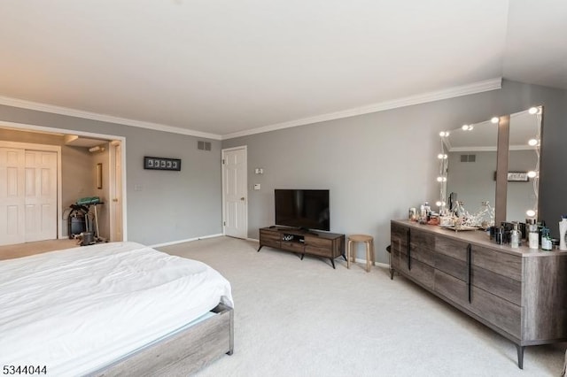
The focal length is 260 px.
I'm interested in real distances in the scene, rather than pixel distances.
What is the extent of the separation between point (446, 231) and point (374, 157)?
1.68m

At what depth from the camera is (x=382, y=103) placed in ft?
12.9

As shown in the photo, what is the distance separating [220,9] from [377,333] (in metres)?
2.83

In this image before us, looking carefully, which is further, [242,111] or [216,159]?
[216,159]

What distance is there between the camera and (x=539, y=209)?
235 cm

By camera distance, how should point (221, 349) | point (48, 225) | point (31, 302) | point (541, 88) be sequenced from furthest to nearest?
1. point (48, 225)
2. point (541, 88)
3. point (221, 349)
4. point (31, 302)

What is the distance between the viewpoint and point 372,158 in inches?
162

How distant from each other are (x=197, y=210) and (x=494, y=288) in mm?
5321

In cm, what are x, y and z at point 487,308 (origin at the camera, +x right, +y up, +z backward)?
(166, -98, -214)

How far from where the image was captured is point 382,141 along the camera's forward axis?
13.1ft

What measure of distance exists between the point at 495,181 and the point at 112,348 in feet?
11.5

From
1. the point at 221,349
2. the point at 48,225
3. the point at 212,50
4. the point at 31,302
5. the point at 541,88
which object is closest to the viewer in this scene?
the point at 31,302

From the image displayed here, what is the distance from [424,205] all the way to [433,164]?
0.61 metres

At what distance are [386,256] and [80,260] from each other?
3.78 meters

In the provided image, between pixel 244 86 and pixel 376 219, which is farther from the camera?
pixel 376 219

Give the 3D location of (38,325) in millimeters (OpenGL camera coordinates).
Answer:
(-1176, -657, -1263)

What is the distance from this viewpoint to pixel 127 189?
192 inches

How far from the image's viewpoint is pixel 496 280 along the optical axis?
206 centimetres

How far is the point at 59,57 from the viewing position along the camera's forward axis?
8.23ft

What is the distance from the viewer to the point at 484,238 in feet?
7.72

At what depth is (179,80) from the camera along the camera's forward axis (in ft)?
10.1

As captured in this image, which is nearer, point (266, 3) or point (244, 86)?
point (266, 3)

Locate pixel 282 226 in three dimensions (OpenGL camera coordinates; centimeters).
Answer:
(-3, -72, -506)
